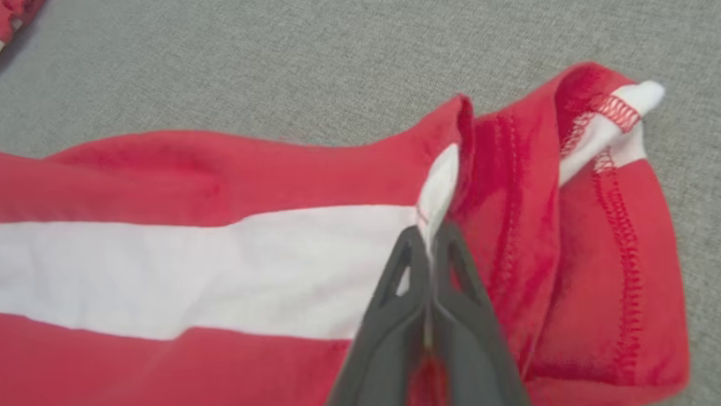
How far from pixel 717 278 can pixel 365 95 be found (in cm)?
13.8

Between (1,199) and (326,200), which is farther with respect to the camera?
(1,199)

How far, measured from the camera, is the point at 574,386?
4.04 inches

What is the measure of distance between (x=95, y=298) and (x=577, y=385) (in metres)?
0.166

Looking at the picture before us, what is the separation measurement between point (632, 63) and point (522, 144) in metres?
0.060

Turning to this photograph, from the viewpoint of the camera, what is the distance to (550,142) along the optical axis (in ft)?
0.399

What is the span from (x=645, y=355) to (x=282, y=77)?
0.180 meters

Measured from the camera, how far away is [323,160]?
0.159 meters

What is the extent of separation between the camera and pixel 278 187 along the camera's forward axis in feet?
0.528

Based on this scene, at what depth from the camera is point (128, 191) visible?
18.7cm

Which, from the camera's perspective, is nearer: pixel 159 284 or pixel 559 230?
pixel 559 230

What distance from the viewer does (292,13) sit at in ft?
0.763

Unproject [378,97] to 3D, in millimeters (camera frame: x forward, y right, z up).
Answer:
(180, 8, 44)

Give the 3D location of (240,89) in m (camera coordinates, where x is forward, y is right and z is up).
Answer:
(0.217, -0.057, 0.054)

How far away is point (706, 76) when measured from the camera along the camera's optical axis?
0.130 m

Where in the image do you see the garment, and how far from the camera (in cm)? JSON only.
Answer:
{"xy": [165, 284], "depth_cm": 16.3}

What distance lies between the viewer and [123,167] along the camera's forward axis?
19.7 cm

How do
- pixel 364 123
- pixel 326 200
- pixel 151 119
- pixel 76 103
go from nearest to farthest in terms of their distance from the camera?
pixel 326 200
pixel 364 123
pixel 151 119
pixel 76 103
